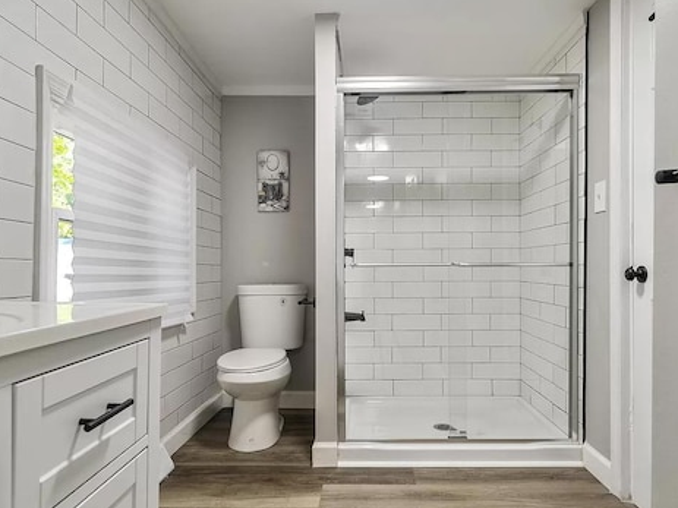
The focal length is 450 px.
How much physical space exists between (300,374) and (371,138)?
173 centimetres

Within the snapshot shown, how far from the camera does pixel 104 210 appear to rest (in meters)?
1.92

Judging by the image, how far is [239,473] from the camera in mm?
2175

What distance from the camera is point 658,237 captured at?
100 cm

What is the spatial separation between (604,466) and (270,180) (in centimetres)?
258

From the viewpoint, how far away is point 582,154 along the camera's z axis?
218 centimetres

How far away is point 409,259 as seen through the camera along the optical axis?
2.53 metres

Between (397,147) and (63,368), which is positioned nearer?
(63,368)

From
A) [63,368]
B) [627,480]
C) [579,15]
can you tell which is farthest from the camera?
[579,15]

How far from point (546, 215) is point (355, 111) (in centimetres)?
118

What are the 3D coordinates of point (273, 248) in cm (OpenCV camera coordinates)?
(-46, -4, 324)

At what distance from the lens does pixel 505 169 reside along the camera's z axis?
2.51 meters

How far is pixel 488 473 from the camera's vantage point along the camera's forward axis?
82.1 inches

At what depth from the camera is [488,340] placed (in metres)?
2.52

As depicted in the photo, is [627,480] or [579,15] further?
[579,15]

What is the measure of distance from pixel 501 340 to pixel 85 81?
2321 mm

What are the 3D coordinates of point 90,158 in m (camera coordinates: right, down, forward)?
(-0.96, -0.37, 1.82)

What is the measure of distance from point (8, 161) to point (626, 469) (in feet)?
8.23

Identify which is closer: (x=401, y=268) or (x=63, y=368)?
(x=63, y=368)

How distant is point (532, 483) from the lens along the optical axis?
197cm

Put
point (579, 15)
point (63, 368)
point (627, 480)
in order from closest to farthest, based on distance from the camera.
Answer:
point (63, 368) < point (627, 480) < point (579, 15)

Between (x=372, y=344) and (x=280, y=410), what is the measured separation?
1039 millimetres

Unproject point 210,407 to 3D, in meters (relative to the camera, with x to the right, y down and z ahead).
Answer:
(-0.83, 1.00, 2.98)
